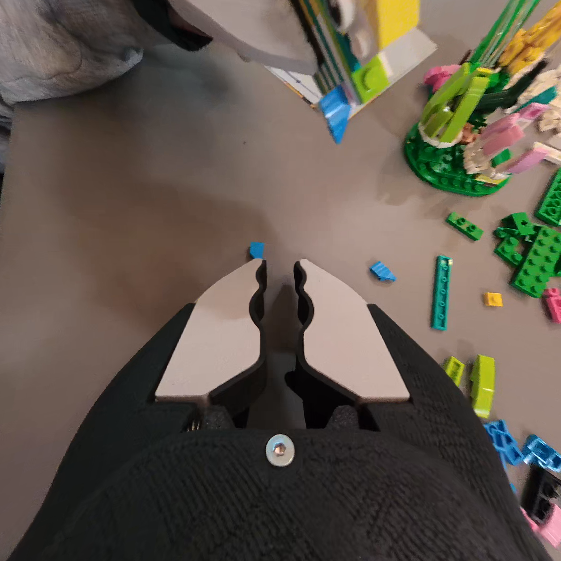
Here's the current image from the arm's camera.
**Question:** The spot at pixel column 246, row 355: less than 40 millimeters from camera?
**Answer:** No

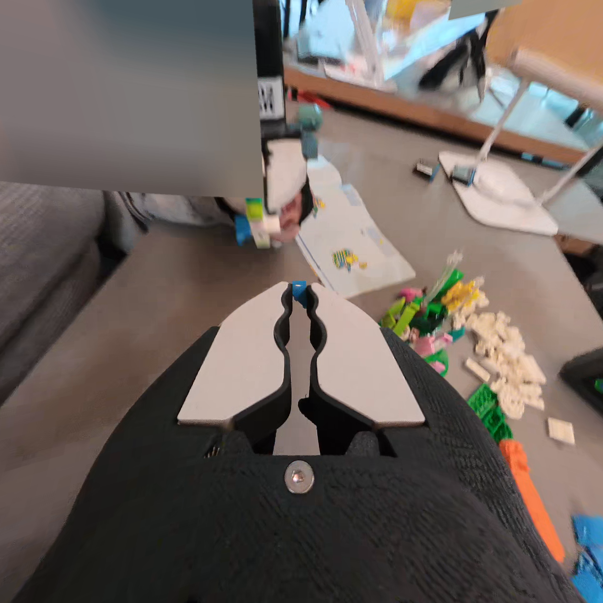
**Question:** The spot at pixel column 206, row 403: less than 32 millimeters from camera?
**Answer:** No

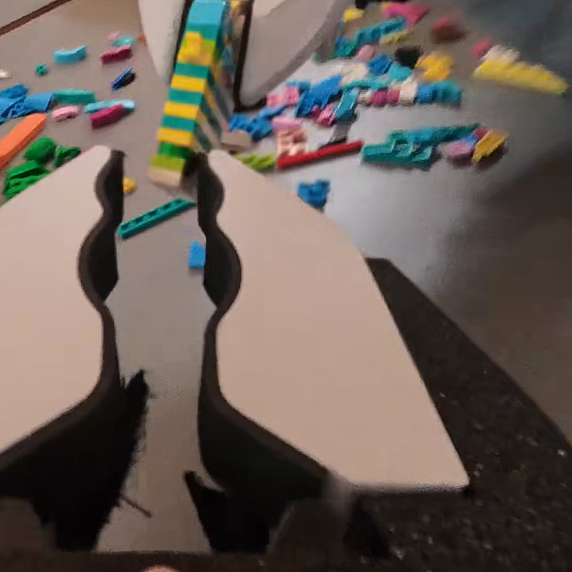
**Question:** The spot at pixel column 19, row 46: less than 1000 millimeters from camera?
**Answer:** Yes

